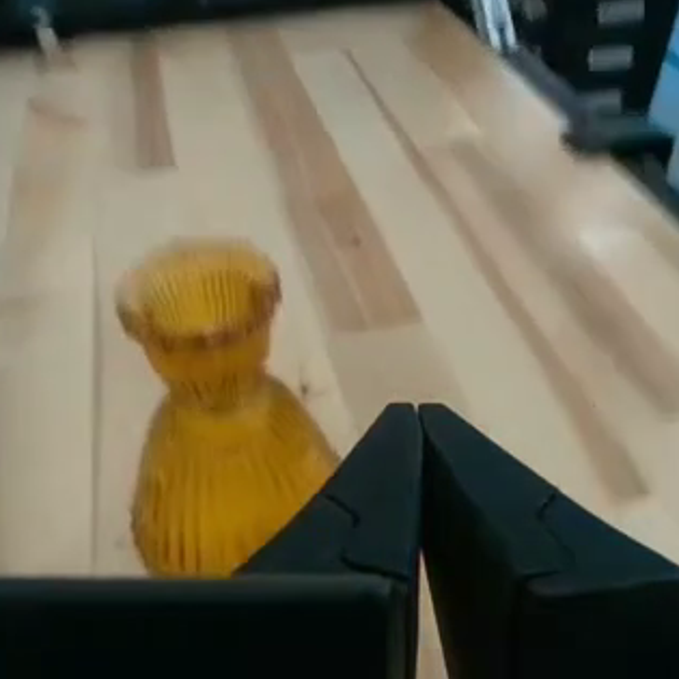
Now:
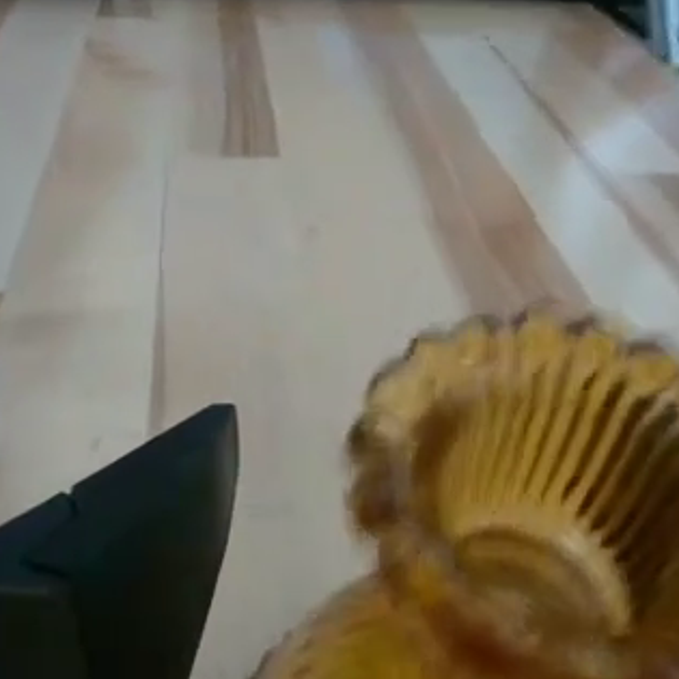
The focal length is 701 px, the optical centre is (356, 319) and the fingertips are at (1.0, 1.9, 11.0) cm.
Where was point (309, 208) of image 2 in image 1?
[198, 203]
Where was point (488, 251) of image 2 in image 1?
[320, 217]
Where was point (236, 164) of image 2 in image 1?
[146, 177]
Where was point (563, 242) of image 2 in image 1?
[375, 205]
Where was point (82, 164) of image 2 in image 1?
[36, 192]
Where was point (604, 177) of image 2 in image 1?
[415, 151]
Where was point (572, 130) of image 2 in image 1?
[397, 117]
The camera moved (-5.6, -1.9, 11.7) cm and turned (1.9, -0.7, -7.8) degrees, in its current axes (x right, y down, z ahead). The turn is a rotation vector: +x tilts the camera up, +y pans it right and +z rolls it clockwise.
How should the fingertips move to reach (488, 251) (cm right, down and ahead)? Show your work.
In image 1: (320, 217)
Lens distortion: small
Without the rotation = (320, 217) rotated by (-1.9, 0.7, 7.8) degrees = (341, 237)
Disparity in x = 341 − 488 = -147 px
Pixels from centre = 341 − 356 = -15 px
Depth = (focal length × move right − pixels from centre × move ahead) / disparity = (701 × (-5.6) − (-15) × 11.7) / (-147) = (-3925.6 − (-175.5)) / (-147) = -3750.1 / (-147) = 25.5 cm
Right of the camera = (x − centre x) × depth / focal length = (488 − 356) × 25.5 / 701 = 4.8 cm
Down from the camera = (y − centre y) × depth / focal length = (251 − 319) × 25.5 / 701 = -2.5 cm
Offset = (right, down, depth) − fingertips = (4.8, -2.5, 25.5) − (1.0, 1.9, 11.0) = (3.8, -4.4, 14.5) cm
Would closing now pinch that exact spot? no
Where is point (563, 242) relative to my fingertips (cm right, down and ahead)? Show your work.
In image 1: (375, 205)
Lens distortion: small
Without the rotation = (375, 205) rotated by (-1.9, 0.7, 7.8) degrees = (397, 233)
Disparity in x = 397 − 563 = -166 px
Pixels from centre = 397 − 356 = 41 px
Depth = (focal length × move right − pixels from centre × move ahead) / disparity = (701 × (-5.6) − 41 × 11.7) / (-166) = (-3925.6 − 479.7) / (-166) = -4405.3 / (-166) = 26.5 cm
Right of the camera = (x − centre x) × depth / focal length = (563 − 356) × 26.5 / 701 = 7.8 cm
Down from the camera = (y − centre y) × depth / focal length = (242 − 319) × 26.5 / 701 = -2.9 cm
Offset = (right, down, depth) − fingertips = (7.8, -2.9, 26.5) − (1.0, 1.9, 11.0) = (6.8, -4.8, 15.5) cm
Would closing now pinch that exact spot? no
